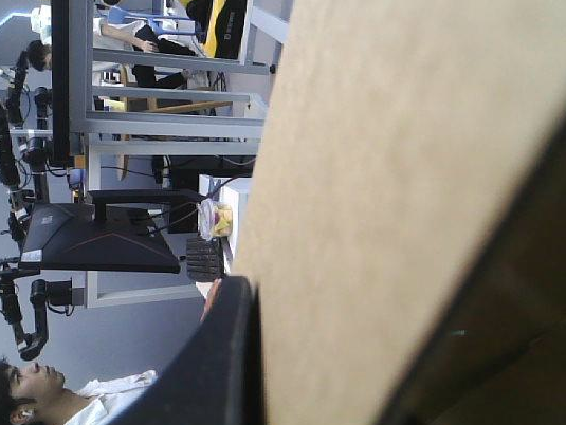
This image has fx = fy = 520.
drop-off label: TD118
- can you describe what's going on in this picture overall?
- it's a sideways view of a workspace or lab, with a big blurry tan surface very close to the camera. behind it there are metal frame bars, black jointed robot arms and some people in the background.
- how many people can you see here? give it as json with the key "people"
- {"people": 2}
- Which one is more distant from the lens: point x=69, y=76 or point x=83, y=345? Answer in a sentence.
- Point x=83, y=345 is further.
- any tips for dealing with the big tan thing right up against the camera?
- back off slowly first to get a clear view of it, then make contact gently so you don't bump it.
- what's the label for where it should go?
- it should go to the spot labelled TD118.
